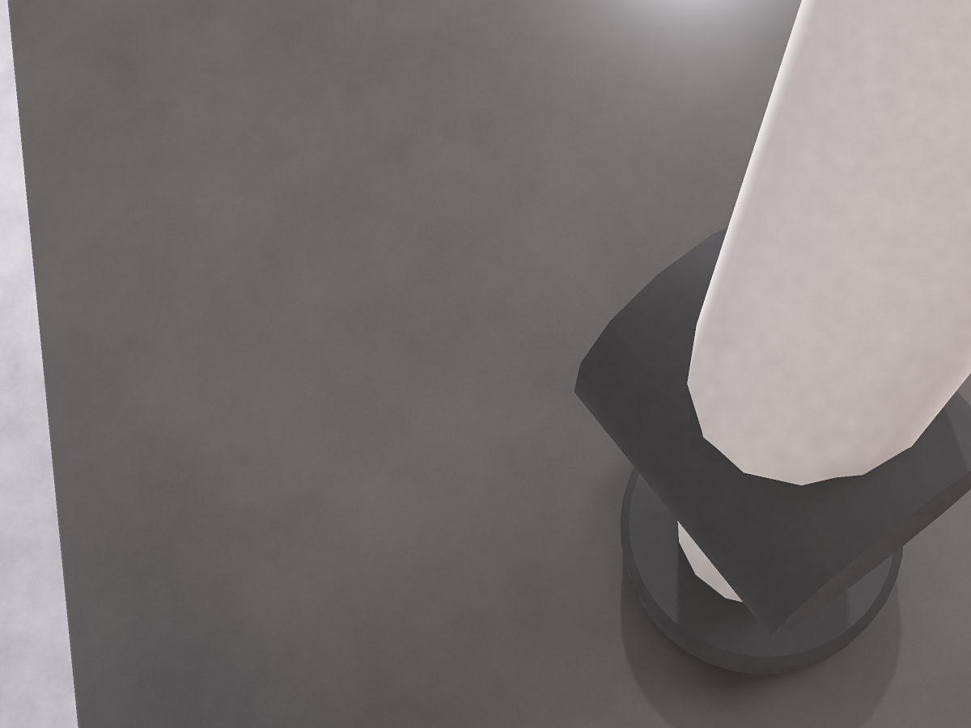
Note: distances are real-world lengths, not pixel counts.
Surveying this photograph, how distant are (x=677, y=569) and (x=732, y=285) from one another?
25.6 cm

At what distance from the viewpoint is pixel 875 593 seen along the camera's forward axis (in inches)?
20.68

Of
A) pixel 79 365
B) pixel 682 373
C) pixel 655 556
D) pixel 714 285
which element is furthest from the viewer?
pixel 79 365

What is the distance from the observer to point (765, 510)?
0.358 meters

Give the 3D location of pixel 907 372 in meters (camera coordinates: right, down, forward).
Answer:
(0.095, 0.002, 0.288)

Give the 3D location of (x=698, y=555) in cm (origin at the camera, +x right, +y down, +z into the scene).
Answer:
(8.2, 7.4, 49.4)

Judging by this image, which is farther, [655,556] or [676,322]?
[655,556]

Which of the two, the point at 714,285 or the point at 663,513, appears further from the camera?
the point at 663,513

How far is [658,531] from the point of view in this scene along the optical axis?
548 mm

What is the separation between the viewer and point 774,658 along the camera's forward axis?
524 millimetres

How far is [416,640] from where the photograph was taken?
0.583 metres

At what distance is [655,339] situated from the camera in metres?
0.376

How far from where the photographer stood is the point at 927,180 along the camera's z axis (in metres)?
0.225

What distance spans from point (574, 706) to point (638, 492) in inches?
3.92

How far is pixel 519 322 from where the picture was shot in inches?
24.68

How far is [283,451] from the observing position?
2.046 ft

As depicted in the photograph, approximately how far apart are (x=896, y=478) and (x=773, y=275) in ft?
0.312

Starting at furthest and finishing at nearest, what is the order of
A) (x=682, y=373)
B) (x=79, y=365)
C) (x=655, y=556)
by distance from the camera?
(x=79, y=365), (x=655, y=556), (x=682, y=373)

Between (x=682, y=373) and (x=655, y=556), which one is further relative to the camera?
(x=655, y=556)

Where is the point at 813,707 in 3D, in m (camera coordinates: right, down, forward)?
(0.141, 0.147, 0.547)

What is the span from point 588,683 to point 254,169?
31.8 cm

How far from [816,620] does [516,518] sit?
14.4cm
